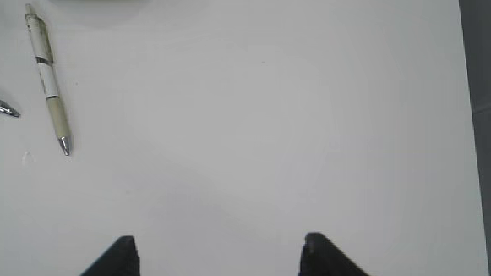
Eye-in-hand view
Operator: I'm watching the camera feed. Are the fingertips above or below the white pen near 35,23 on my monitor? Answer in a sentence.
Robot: The fingertips appear below the white pen near 35,23 in the picture.
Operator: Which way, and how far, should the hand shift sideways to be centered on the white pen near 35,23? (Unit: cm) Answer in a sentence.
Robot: The lateral move that lines the hand up with the white pen near 35,23 is 16.5 cm to the left.
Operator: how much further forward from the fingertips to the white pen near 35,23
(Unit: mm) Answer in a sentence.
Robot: Looking down the gripper's axis, the fingertips are behind the white pen near 35,23 by 316 mm.
